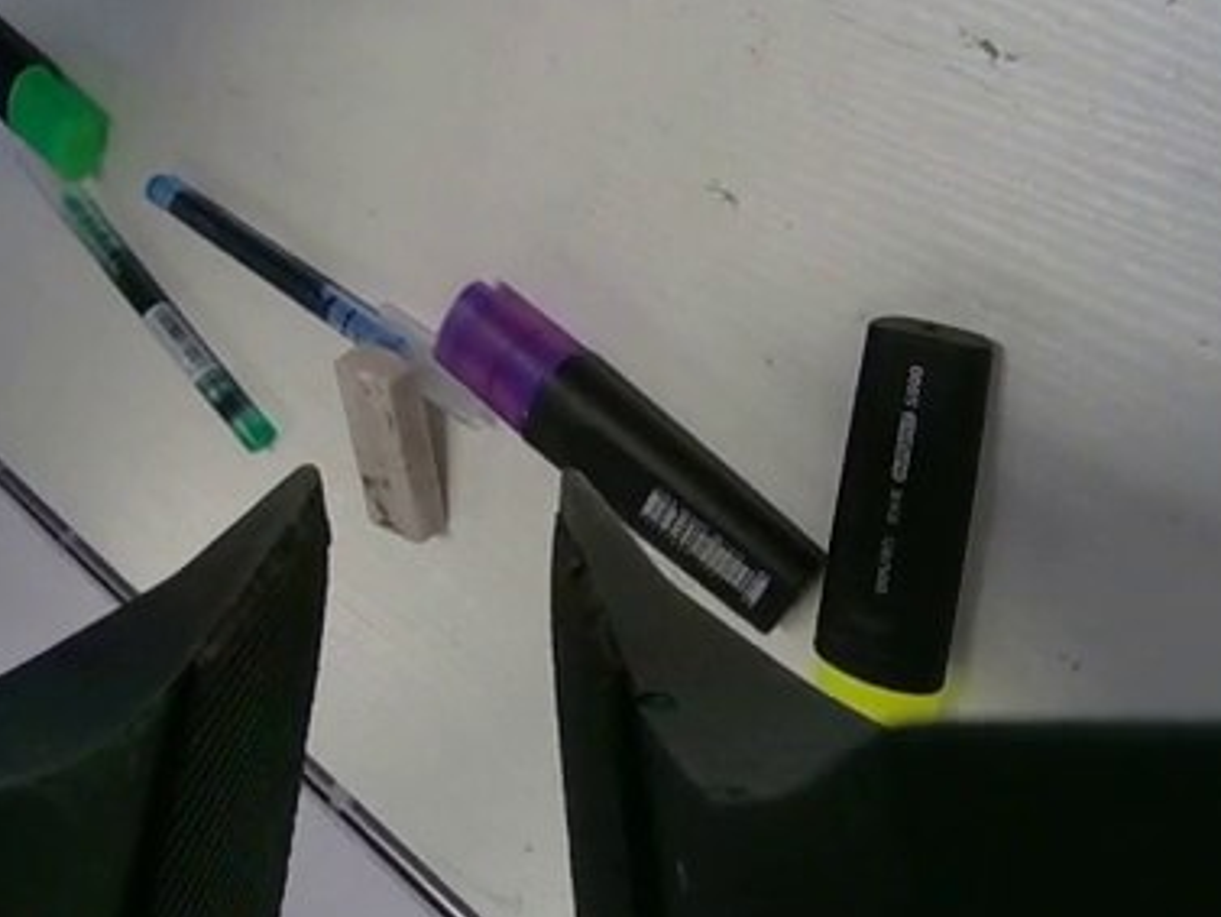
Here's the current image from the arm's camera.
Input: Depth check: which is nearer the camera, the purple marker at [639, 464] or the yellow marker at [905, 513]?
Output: yellow marker
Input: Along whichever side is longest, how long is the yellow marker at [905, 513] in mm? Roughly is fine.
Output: 75
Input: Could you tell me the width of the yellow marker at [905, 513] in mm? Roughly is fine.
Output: 26
